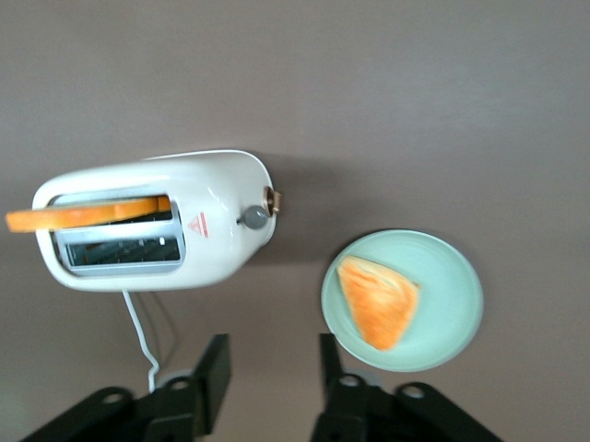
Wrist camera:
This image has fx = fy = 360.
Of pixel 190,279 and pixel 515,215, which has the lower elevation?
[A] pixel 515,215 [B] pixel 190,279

[A] pixel 515,215

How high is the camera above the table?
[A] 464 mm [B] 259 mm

[A] 464 mm

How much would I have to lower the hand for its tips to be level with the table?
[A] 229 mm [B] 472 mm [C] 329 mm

[C] 329 mm

